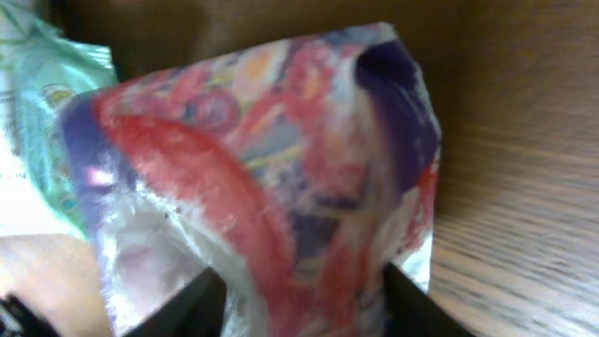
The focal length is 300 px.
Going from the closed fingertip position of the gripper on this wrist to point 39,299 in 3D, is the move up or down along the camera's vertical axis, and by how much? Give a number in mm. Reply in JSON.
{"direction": "down", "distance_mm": 149}

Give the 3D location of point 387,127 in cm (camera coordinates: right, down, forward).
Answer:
(2.1, -0.9, 7.1)

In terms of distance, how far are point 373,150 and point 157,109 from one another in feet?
0.19

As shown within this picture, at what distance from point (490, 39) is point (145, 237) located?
10.9 centimetres

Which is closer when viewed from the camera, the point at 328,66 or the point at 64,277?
the point at 328,66

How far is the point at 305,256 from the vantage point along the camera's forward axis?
68 millimetres

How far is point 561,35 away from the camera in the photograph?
73 millimetres

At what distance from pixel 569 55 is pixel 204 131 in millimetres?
92

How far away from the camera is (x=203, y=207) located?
0.07m

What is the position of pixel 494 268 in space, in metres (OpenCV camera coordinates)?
(0.064, 0.033, 0.098)

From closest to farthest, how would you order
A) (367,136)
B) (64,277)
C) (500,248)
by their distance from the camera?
(367,136), (500,248), (64,277)

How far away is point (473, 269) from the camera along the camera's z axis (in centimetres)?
10.1

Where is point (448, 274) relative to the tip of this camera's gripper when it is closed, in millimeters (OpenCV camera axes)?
(54, 3, 11)

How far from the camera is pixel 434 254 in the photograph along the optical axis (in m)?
0.11

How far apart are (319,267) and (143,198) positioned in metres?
0.05

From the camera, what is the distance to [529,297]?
94 millimetres

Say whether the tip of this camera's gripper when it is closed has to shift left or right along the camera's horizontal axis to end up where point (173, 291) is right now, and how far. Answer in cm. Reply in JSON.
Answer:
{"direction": "left", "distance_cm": 3.5}

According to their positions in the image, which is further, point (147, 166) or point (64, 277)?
point (64, 277)

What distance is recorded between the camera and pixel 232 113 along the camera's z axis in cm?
7.5

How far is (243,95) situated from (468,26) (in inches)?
2.51

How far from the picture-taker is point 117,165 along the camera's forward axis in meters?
0.08

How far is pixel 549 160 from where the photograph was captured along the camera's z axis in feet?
0.27

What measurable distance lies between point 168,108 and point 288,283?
55 mm

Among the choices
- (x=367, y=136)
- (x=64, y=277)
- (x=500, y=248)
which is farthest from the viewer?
(x=64, y=277)

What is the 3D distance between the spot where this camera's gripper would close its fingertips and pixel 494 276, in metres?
0.07

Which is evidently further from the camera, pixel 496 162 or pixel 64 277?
pixel 64 277

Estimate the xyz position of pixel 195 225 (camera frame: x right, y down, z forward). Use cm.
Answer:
(-2.4, 1.4, 7.3)
